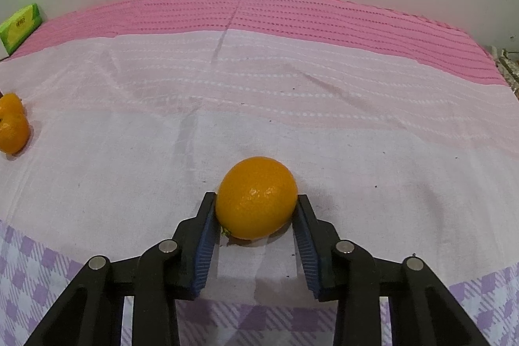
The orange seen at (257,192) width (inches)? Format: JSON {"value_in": 1.3}
